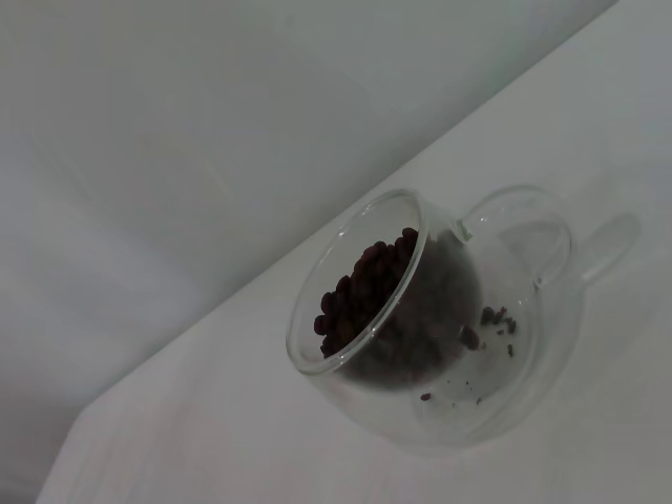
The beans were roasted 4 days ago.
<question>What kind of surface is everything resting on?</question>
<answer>A plain white surface</answer>
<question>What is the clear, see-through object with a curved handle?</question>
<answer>It is a glass cup.</answer>
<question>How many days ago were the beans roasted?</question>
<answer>4 days ago</answer>
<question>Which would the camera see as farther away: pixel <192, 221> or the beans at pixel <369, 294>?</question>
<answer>pixel <192, 221></answer>
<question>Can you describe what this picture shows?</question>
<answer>A clear glass cup holding dark brown beans, with a few small bits near its base, sits on a white surface beside a pale grey wall.</answer>
